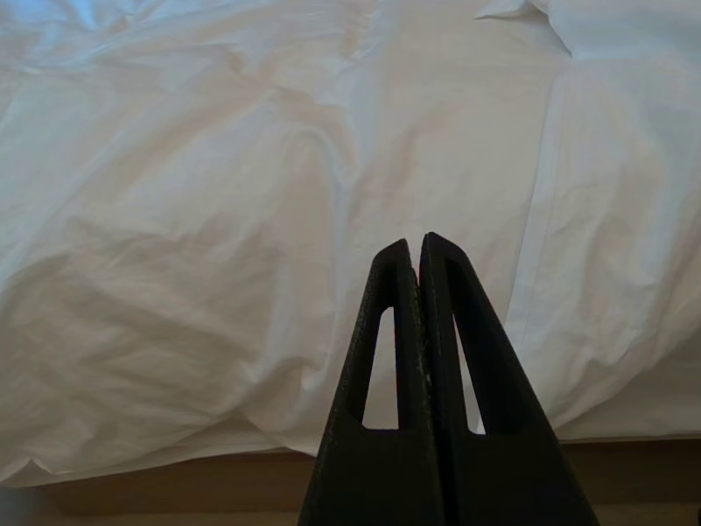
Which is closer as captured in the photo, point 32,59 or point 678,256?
point 678,256

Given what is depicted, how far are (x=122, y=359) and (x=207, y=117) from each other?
0.620 ft

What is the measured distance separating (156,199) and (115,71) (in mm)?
174

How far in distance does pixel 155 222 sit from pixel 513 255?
23.5 cm

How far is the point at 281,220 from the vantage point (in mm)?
380

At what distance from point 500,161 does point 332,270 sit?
0.13 meters

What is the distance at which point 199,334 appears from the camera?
0.40m

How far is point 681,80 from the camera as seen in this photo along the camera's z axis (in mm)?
353

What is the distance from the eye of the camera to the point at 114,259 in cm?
38.9

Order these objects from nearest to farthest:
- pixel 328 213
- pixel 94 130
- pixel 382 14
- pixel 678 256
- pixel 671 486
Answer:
1. pixel 678 256
2. pixel 328 213
3. pixel 94 130
4. pixel 382 14
5. pixel 671 486

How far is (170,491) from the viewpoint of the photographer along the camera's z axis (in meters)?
0.81

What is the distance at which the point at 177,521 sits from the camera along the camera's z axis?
83.6cm

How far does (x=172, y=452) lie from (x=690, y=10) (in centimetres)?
54.3

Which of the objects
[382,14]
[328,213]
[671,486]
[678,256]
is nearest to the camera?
[678,256]

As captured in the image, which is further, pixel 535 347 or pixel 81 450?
pixel 81 450

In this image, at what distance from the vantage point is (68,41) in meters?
0.67

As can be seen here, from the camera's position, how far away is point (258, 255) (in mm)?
382

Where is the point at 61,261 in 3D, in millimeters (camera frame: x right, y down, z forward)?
(-195, -1, 390)

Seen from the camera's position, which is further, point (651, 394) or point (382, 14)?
point (382, 14)

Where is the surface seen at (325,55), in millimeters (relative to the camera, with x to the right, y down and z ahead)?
(-21, -178, 497)

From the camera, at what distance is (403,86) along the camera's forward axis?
0.42 m

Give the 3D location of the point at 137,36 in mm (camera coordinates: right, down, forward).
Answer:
(-219, -234, 601)

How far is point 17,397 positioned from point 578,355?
0.40m
